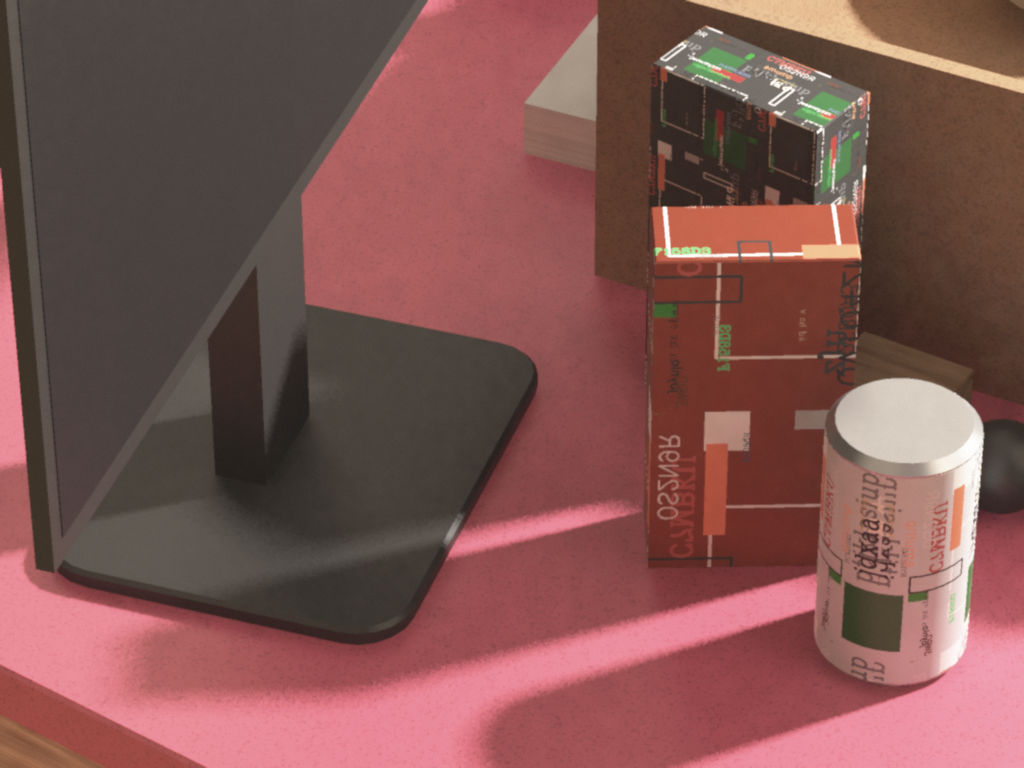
1. Give the depth of the ball seen at column 1002, row 467 relative to the camera. Measure in cm.
193
2. Does the box seen at column 744, row 378 sit beyond the 80 cm mark from the camera? Yes or no?
yes
3. Order the monitor seen at column 186, row 239 and the point at column 9, row 313 by distance to the camera: which is closest?
monitor seen at column 186, row 239
4. In this photo, does the can seen at column 897, row 531 lie less than 100 cm from the point the shot was taken from? Yes or no?
no
